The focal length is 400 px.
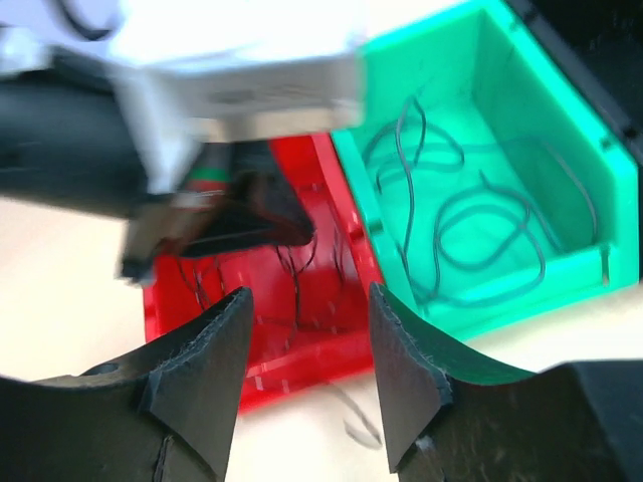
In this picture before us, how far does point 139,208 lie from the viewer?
0.418 feet

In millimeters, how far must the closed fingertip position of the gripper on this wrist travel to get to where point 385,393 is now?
52

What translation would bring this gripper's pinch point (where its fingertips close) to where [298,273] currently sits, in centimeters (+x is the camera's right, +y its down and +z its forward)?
(-1.2, 0.1, 12.2)

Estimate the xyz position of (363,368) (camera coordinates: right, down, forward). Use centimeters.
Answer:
(2.1, 6.6, 21.0)

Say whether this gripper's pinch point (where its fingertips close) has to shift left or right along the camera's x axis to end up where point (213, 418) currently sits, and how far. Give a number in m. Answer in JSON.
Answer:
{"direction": "left", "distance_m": 0.021}

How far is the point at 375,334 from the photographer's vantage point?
12.7 centimetres

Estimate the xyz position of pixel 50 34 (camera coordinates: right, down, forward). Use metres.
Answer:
(-0.082, -0.063, 0.118)

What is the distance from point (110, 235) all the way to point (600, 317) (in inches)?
14.09

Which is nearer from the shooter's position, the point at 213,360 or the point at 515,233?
the point at 213,360

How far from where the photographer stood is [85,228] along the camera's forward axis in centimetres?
34.3

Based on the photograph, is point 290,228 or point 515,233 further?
point 515,233

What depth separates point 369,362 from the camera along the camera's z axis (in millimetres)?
209

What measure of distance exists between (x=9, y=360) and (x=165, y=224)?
0.913 feet

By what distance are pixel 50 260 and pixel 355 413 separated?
0.287 metres

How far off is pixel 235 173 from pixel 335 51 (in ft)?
0.197

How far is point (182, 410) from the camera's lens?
0.075m

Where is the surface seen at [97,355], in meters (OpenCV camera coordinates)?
(-0.166, 0.083, 0.289)

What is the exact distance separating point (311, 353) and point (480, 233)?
0.434ft

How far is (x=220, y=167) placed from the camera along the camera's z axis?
0.117 meters

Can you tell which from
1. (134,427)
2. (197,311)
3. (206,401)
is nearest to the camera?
(134,427)

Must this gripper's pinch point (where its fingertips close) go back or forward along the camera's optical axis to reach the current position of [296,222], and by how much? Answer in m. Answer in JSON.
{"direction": "forward", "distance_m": 0.056}

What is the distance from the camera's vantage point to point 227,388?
10.8cm

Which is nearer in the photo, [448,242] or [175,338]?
[175,338]

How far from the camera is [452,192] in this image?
0.269m

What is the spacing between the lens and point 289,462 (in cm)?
23.1

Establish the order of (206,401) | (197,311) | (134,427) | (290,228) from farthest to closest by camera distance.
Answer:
(197,311) > (290,228) > (206,401) > (134,427)

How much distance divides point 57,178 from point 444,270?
0.206 m
